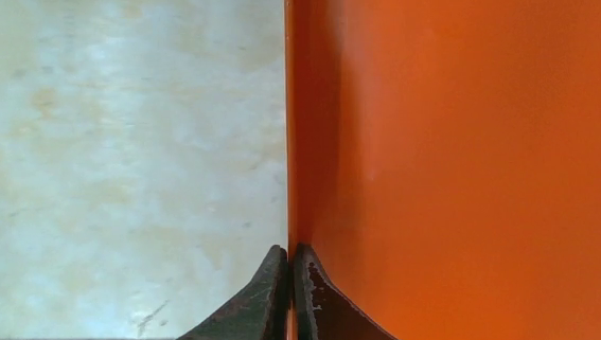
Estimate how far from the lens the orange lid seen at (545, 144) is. 169 mm
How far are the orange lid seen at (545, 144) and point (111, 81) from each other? 178 mm
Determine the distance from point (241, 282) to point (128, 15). 132 mm
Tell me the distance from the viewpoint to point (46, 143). 216 mm
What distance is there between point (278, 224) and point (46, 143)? 115 mm
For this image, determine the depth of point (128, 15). 188 mm
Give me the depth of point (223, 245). 222 mm
